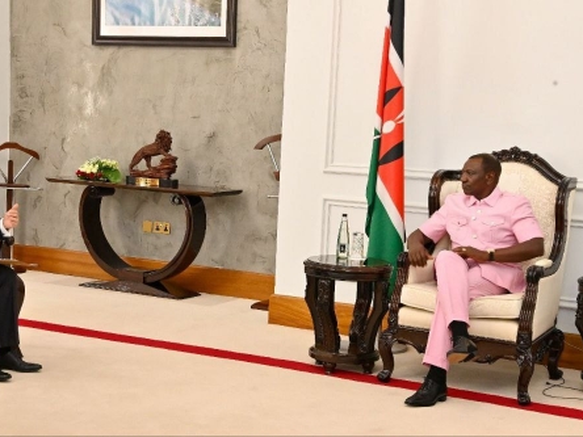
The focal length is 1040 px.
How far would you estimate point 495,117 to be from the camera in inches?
228

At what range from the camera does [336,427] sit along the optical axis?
4329 mm

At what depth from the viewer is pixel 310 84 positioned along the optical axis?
633cm

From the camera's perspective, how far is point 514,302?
4.83 meters

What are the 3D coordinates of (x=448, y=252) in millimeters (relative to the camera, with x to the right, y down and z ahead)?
(744, 162, 4943)

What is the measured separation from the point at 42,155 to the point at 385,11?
332 cm

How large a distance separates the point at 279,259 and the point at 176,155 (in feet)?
4.81

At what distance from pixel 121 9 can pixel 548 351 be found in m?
4.12

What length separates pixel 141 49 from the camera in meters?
7.65

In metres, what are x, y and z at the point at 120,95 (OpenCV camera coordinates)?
(-1.28, -0.93, 7.76)

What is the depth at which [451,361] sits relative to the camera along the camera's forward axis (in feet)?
15.6

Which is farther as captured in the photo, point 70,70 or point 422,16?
point 70,70

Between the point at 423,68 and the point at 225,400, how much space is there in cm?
239

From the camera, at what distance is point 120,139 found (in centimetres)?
779

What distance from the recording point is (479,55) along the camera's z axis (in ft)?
19.0

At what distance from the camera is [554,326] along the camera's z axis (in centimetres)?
535

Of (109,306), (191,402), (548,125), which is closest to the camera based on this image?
(191,402)

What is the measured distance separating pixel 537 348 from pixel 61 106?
174 inches

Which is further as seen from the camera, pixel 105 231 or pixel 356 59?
pixel 105 231

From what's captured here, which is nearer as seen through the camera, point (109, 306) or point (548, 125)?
point (548, 125)

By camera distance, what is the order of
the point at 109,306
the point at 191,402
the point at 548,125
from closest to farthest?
the point at 191,402
the point at 548,125
the point at 109,306

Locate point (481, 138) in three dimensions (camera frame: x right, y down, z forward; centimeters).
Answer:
(106, -45, 584)

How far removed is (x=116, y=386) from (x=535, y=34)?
290 cm
